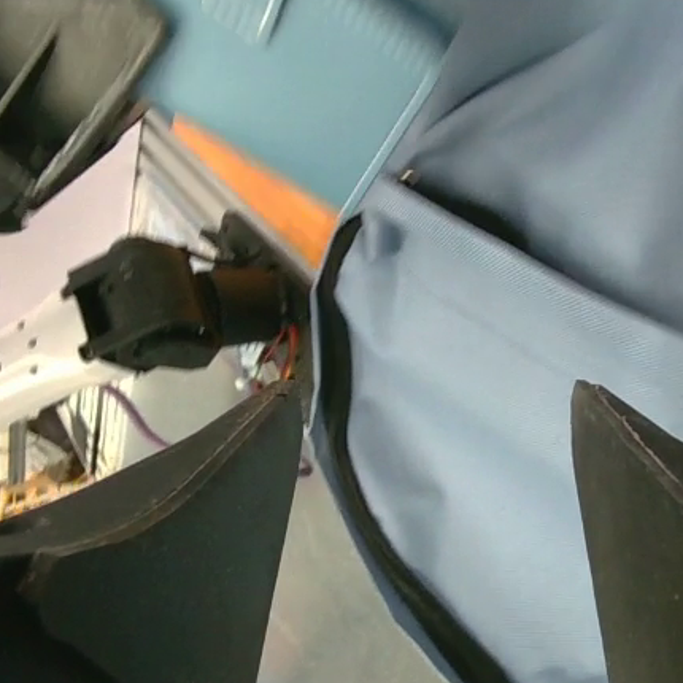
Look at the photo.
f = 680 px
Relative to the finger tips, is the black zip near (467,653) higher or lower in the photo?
Lower.
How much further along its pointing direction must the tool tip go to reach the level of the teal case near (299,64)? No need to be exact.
~8 centimetres.
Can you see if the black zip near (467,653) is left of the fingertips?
No.
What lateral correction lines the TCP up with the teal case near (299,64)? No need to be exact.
Left: 3 centimetres.
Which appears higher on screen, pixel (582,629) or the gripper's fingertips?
The gripper's fingertips.
